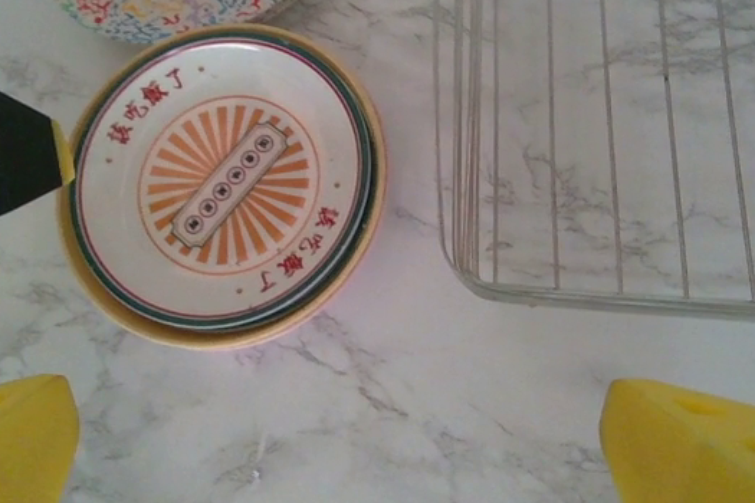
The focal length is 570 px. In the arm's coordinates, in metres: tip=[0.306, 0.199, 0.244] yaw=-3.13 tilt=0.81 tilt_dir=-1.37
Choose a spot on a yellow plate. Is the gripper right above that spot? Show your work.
Yellow plate: pixel (97, 293)
Where the gripper would land: (423, 406)
Offset right in the image ~ -0.175 m
Offset up in the image ~ 0.058 m
Image right, in the arm's axes = (cos(yaw), sin(yaw)) = (cos(-3.13), sin(-3.13)) = (-1.000, -0.012)
Image up, in the arm's axes = (-sin(yaw), cos(yaw)) = (0.012, -1.000)
Move = offset right * image right + offset up * image up = -0.175 * (-1.000, -0.012) + 0.058 * (0.012, -1.000) = (0.176, -0.056) m
New position = tip + move = (0.306, 0.199) + (0.176, -0.056) = (0.482, 0.143) m
Length of the move = sqrt(0.176**2 + (-0.056)**2) = 0.185 m
Lined up (within 0.02 m)? 0.185 >= 0.02, so no
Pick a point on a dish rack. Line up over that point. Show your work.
Dish rack: pixel (609, 55)
Where the gripper would land: (423, 406)
Offset right in the image ~ 0.123 m
Offset up in the image ~ 0.199 m
Image right, in the arm's axes = (cos(yaw), sin(yaw)) = (cos(-3.13), sin(-3.13)) = (-1.000, -0.012)
Image up, in the arm's axes = (-sin(yaw), cos(yaw)) = (0.012, -1.000)
Move = offset right * image right + offset up * image up = 0.123 * (-1.000, -0.012) + 0.199 * (0.012, -1.000) = (-0.121, -0.200) m
New position = tip + move = (0.306, 0.199) + (-0.121, -0.200) = (0.185, -0.001) m
Length of the move = sqrt((-0.121)**2 + (-0.200)**2) = 0.234 m
Already lined up (within 0.02 m)? 0.234 >= 0.02, so no
